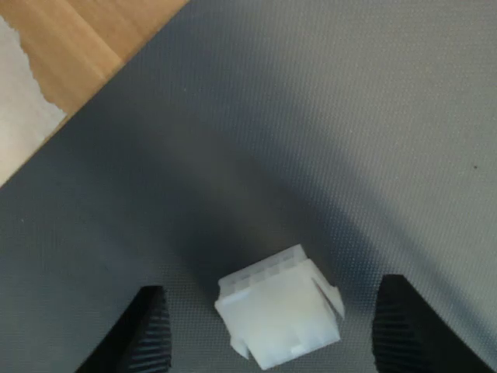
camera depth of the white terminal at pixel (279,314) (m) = 0.117
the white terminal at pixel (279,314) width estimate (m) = 0.029
